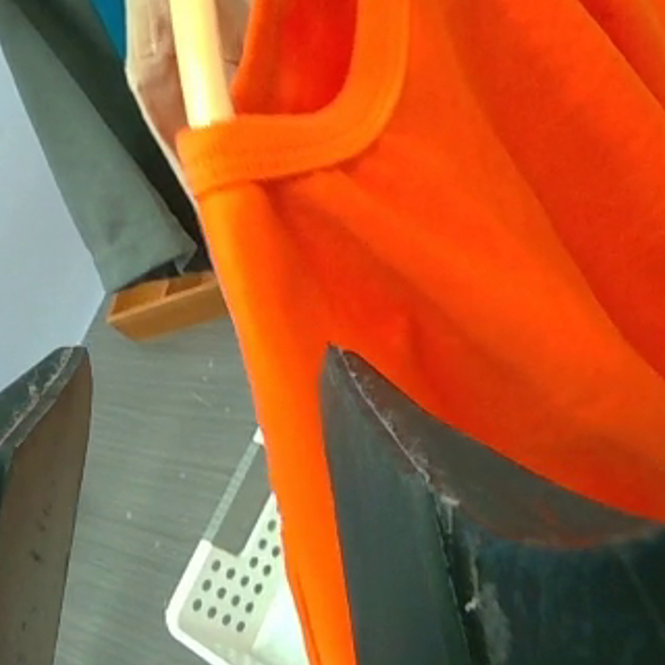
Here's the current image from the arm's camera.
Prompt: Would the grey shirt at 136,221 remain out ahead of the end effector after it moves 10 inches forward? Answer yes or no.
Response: no

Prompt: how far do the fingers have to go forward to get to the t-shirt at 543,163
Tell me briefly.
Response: About 4.6 inches along the axis.

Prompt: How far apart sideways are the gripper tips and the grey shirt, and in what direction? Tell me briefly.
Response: Approximately 1.2 inches left.

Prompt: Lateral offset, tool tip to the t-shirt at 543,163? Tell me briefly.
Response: Approximately 4.3 inches right.

